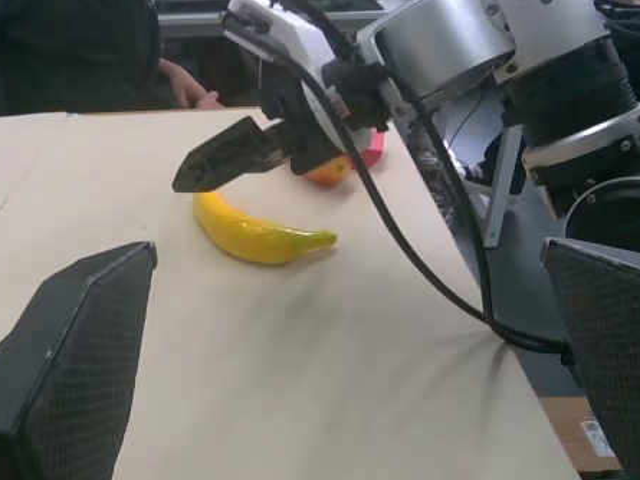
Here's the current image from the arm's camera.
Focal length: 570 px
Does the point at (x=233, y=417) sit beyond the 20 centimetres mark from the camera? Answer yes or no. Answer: yes
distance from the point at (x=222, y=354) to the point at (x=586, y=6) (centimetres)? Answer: 29.9
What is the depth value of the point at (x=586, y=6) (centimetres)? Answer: 29.7
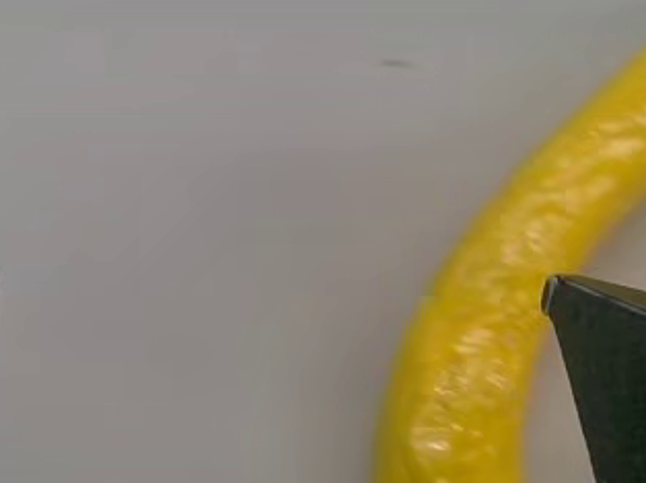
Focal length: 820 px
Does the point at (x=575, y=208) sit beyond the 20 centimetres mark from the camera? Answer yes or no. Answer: no
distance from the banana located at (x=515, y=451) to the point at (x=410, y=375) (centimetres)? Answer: 2.1
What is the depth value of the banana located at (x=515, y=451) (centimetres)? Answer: 13.9
